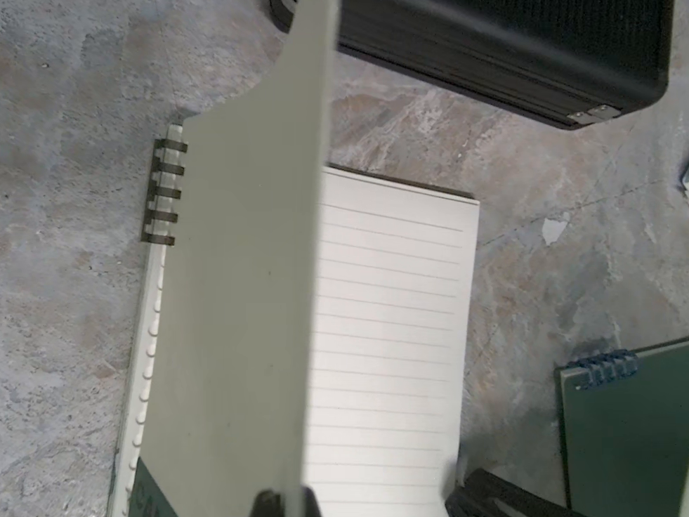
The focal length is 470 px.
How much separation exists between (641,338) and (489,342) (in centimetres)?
12.4

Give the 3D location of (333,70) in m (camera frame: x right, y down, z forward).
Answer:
(-0.007, -0.097, 0.257)

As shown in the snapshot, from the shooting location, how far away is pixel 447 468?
0.28 m

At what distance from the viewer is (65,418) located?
0.659 ft

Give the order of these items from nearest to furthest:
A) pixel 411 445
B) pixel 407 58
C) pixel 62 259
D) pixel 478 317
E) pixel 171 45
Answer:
pixel 62 259
pixel 171 45
pixel 407 58
pixel 411 445
pixel 478 317

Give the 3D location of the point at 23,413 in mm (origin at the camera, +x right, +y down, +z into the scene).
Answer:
(-141, 64, 194)

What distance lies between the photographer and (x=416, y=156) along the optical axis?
0.28 metres

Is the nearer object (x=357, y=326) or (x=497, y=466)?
(x=357, y=326)

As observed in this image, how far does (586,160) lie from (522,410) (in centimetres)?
15.6

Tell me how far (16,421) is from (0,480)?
2.4cm

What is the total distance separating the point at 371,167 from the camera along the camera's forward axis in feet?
0.87

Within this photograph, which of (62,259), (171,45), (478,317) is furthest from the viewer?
(478,317)

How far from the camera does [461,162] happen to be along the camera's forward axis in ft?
0.95

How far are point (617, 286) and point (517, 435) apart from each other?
0.12 meters

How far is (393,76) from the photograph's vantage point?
271 mm

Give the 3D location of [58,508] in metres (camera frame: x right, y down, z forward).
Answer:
(-0.128, 0.104, 0.200)

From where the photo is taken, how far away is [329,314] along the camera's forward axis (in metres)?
0.26

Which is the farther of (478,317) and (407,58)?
(478,317)

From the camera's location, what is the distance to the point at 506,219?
0.30m

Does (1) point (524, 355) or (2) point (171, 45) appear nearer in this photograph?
(2) point (171, 45)

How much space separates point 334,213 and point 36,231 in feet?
0.47

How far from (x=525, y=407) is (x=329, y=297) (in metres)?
0.14

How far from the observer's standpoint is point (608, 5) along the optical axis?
0.815 ft
